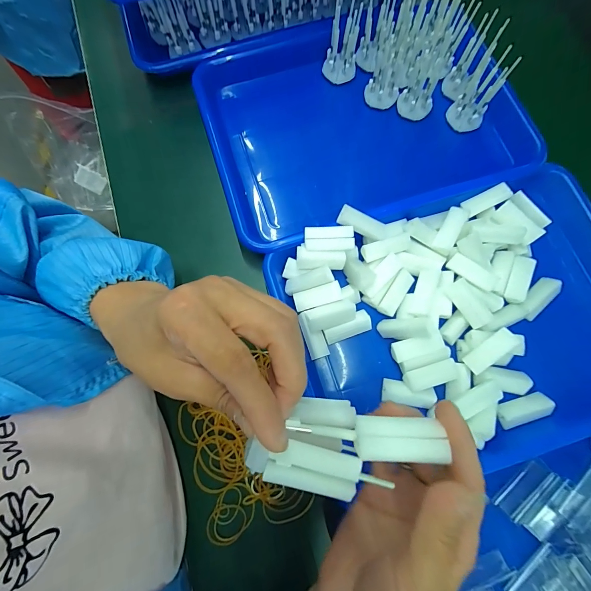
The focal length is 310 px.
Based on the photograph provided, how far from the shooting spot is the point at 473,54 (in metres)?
0.337

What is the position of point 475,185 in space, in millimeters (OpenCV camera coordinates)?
(182, -112, 316)

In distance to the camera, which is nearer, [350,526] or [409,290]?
[350,526]

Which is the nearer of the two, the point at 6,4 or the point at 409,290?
the point at 409,290

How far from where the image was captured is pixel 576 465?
27.3 centimetres

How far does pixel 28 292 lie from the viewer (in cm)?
24.5

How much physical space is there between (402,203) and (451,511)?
0.257 metres

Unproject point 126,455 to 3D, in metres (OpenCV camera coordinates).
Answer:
(-0.115, 0.109, 0.212)

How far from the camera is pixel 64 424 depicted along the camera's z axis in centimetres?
18.6

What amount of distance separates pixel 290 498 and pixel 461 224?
30.1cm

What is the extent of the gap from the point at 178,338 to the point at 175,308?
14 mm

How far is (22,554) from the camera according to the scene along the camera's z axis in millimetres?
146

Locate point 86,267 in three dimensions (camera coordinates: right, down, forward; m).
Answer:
(-0.149, -0.020, 0.223)

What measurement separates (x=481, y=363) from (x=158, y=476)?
0.914 ft

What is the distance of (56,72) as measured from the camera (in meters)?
0.921

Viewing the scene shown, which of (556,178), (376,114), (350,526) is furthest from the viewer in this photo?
(376,114)

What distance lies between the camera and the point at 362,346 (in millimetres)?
305

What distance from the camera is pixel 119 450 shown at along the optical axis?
20.9 cm

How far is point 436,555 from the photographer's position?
0.139 metres

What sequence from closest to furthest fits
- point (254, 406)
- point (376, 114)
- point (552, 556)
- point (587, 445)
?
1. point (254, 406)
2. point (552, 556)
3. point (587, 445)
4. point (376, 114)

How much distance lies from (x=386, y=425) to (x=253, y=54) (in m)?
0.415

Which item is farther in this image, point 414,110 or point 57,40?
point 57,40

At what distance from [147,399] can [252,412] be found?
0.151 metres
